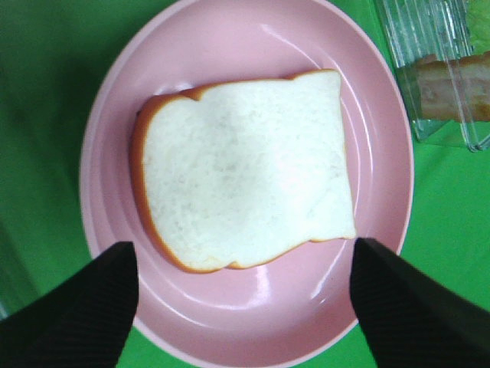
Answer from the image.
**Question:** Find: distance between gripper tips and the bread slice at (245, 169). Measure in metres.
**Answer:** about 0.087 m

